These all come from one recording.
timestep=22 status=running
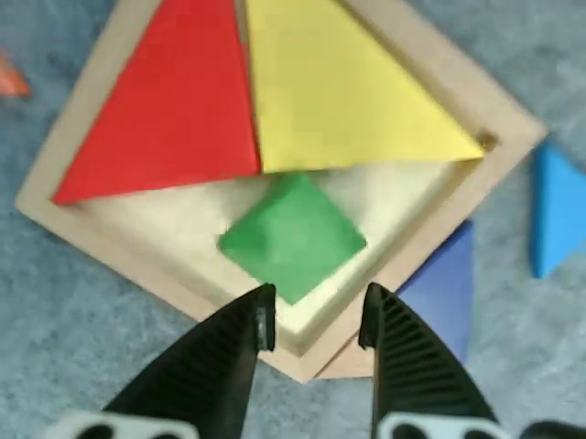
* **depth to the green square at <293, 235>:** 132 mm.
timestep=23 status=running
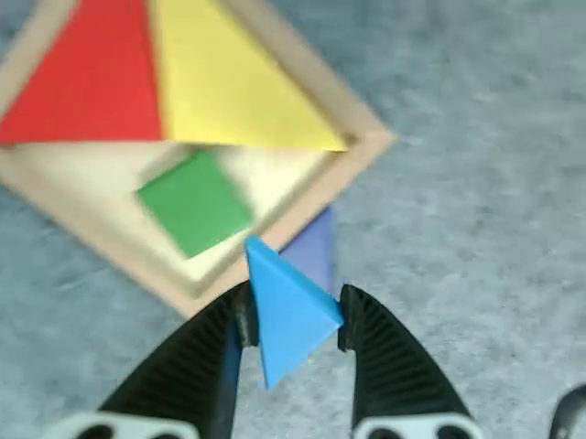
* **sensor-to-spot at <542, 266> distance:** 189 mm.
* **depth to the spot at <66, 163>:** 167 mm.
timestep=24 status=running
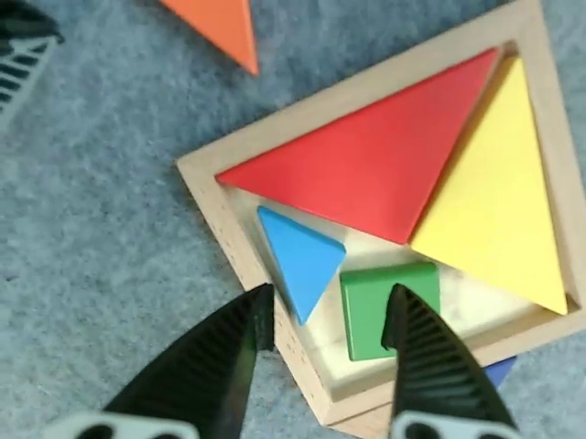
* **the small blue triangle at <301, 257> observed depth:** 142 mm.
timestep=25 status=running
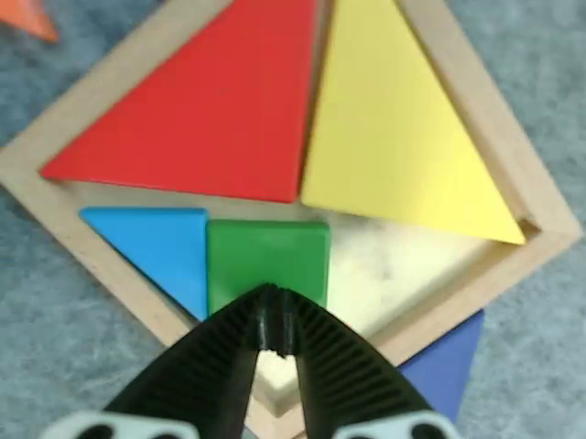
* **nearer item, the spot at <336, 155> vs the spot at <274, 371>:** The spot at <336, 155>.
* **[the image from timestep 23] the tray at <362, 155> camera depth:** 161 mm.
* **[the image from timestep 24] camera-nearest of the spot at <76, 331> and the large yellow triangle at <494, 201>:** The large yellow triangle at <494, 201>.
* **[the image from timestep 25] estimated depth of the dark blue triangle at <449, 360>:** 131 mm.
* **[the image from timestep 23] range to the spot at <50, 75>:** 148 mm.
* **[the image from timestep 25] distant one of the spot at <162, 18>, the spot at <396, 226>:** The spot at <396, 226>.
